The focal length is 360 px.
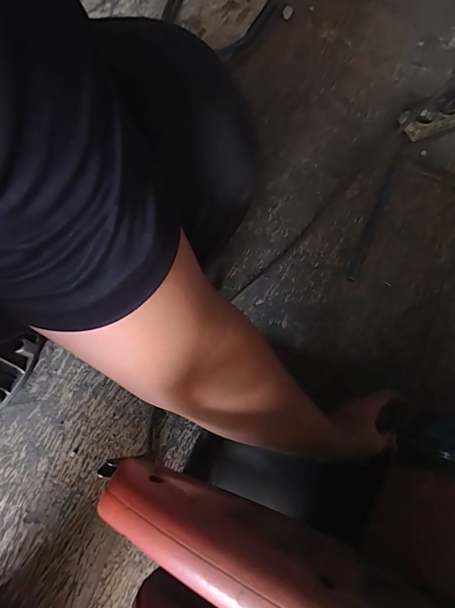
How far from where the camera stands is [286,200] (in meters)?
0.698

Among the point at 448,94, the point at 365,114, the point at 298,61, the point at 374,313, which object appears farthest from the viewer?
the point at 298,61

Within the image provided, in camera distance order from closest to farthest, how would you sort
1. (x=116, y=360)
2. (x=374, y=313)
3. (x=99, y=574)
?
(x=116, y=360), (x=99, y=574), (x=374, y=313)

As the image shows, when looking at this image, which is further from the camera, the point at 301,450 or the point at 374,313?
the point at 374,313

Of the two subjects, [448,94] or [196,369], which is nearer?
[196,369]

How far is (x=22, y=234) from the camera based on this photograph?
149 millimetres

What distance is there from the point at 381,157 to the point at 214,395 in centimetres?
64.7

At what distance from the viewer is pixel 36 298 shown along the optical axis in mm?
180

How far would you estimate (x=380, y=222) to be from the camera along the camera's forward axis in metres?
0.667

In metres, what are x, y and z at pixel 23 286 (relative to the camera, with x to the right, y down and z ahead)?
(-0.097, -0.007, 0.173)

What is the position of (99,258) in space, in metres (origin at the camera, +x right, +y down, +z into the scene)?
(-0.060, -0.020, 0.171)

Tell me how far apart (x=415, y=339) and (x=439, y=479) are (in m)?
0.390

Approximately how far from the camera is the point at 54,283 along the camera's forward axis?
6.78 inches

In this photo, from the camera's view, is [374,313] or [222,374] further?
[374,313]

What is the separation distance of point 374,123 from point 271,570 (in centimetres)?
81.7

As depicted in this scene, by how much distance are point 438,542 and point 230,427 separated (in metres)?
0.167

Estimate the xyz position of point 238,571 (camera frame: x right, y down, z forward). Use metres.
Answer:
(0.005, 0.119, 0.148)

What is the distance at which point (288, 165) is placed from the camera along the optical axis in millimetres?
728

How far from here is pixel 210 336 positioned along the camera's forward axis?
9.80 inches

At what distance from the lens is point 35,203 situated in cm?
14.5

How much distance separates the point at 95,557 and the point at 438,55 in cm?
113.7

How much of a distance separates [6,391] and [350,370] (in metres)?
0.556

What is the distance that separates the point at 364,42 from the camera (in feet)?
2.712
